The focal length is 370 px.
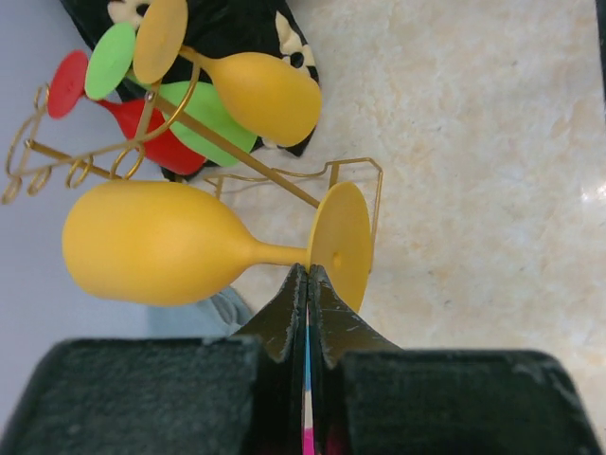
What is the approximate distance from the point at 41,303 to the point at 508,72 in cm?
75.1

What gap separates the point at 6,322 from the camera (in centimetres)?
53.2

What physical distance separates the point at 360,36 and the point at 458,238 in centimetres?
38.3

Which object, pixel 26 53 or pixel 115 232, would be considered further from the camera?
pixel 26 53

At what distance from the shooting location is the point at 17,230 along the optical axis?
1.798 ft

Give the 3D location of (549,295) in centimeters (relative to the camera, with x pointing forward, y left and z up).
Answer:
(39.4, -26.0, -7.2)

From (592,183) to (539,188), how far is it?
0.161 feet

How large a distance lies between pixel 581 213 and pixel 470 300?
15.0cm

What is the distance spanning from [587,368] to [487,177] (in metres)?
0.23

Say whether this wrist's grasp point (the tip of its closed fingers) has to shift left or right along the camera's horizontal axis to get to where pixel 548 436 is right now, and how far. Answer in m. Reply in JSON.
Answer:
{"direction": "right", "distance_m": 0.018}

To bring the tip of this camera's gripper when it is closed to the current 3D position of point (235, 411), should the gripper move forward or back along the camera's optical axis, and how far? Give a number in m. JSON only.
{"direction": "back", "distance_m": 0.118}

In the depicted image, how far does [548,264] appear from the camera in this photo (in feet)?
1.31

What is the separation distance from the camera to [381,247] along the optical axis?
51.0 centimetres

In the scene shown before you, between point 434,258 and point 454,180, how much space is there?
0.10 metres

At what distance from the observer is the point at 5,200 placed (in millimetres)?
403

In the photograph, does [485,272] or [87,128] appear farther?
[87,128]

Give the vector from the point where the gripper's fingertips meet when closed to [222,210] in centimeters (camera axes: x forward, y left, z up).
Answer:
(5.9, 4.9, 2.9)

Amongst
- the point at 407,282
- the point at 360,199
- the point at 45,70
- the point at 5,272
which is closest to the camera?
the point at 360,199

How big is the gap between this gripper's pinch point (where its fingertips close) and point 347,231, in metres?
0.04

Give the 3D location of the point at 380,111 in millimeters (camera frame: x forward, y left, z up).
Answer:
(561, -110, 177)

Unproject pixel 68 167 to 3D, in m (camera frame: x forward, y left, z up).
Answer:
(0.612, 0.400, 0.101)

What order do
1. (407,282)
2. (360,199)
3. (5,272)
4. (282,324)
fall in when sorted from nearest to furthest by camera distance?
1. (282,324)
2. (360,199)
3. (407,282)
4. (5,272)

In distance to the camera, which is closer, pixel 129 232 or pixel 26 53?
pixel 129 232

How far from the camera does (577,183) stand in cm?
40.3

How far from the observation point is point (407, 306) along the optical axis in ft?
1.55

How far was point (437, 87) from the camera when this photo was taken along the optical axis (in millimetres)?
519

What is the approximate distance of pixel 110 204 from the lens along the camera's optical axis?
0.688 feet
